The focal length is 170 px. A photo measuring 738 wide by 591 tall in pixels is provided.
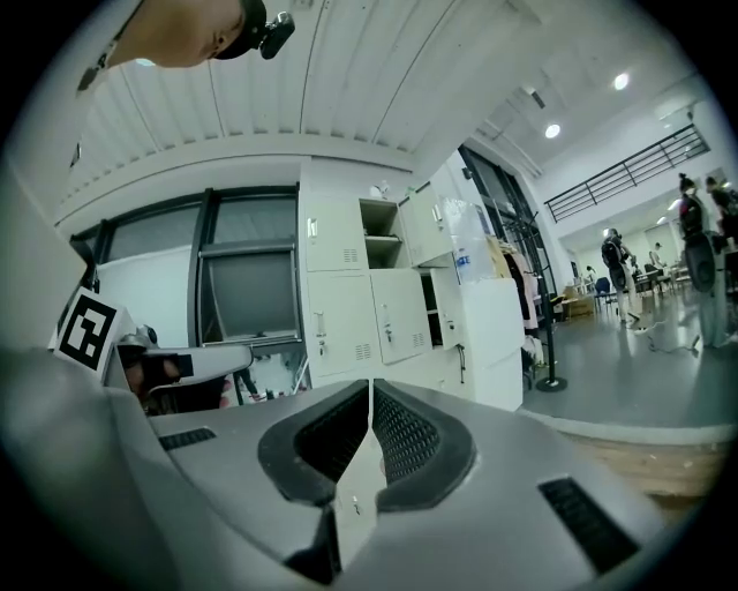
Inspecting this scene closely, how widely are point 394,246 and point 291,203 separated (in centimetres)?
125.9

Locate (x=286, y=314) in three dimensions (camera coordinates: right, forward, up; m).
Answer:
(-0.720, 1.416, -0.168)

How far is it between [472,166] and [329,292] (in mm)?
4086

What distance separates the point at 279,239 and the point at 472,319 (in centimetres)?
154.4

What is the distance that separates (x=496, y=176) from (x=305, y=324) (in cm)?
563.2

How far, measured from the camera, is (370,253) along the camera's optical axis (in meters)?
1.134

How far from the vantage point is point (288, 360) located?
4.389ft

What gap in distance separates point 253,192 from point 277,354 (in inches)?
61.88

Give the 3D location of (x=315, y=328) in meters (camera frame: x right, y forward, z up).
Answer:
(-0.224, 0.689, -0.136)

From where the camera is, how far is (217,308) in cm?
122.7

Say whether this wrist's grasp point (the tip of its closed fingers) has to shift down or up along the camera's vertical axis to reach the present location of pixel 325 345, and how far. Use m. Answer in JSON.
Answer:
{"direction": "down", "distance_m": 0.155}

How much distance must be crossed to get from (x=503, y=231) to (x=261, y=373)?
4.035 m

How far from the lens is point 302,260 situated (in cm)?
72.7

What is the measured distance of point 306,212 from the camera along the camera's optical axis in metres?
0.771

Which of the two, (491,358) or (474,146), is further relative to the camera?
(474,146)

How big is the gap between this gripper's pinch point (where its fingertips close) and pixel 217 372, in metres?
0.126

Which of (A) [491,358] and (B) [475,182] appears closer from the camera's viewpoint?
(A) [491,358]

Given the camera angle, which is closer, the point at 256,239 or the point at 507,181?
the point at 256,239

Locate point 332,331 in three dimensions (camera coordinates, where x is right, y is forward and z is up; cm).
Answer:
(-15.6, 71.0, -15.3)

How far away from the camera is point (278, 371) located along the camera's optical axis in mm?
1315

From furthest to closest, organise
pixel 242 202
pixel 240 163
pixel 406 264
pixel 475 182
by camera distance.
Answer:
1. pixel 475 182
2. pixel 242 202
3. pixel 240 163
4. pixel 406 264

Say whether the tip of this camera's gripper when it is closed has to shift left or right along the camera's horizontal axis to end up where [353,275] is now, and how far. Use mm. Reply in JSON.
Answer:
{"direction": "left", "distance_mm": 69}

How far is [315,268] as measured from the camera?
0.738 meters

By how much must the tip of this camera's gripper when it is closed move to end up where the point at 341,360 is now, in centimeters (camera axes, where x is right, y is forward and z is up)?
(-11.1, 59.2, -22.1)

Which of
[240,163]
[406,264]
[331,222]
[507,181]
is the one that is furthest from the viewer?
[507,181]

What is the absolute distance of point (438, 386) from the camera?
832 mm

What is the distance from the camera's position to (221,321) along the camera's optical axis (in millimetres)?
1245
